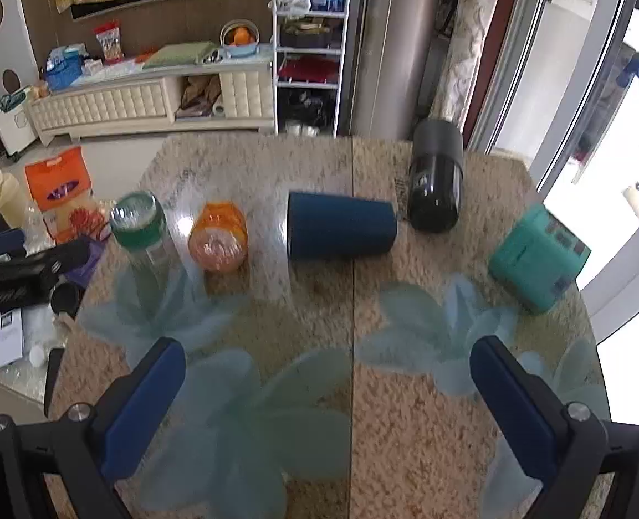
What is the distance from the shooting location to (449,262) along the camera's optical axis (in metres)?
0.396

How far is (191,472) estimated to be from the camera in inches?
9.82

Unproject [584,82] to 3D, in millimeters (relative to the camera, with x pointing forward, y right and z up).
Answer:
(689, 807, 529)

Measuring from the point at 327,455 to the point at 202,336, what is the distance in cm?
17.1

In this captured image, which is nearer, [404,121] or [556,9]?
[556,9]

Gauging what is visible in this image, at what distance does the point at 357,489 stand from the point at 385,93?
1580 mm

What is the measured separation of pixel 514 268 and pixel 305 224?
0.227 m

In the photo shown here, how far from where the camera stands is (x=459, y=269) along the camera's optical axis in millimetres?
389

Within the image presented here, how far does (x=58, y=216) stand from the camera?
671 millimetres

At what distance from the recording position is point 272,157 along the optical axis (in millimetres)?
501

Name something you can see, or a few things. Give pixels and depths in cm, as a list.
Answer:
- orange-labelled plastic bottle (217, 239): 34.0 cm
- granite-patterned table (438, 419): 28.6 cm
- green label (141, 230): 31.9 cm
- black cylindrical flask (435, 183): 38.0 cm
- teal box (537, 261): 30.1 cm
- blue cup (341, 225): 34.6 cm

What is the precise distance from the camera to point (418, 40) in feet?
4.051

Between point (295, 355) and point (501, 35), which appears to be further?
point (501, 35)

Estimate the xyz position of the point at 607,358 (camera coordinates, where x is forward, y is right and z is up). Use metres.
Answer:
(0.696, 0.834, -0.306)

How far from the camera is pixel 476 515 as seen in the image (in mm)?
225

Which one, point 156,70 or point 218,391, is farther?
point 156,70

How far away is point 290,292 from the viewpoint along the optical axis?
0.365m

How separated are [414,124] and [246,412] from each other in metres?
1.717
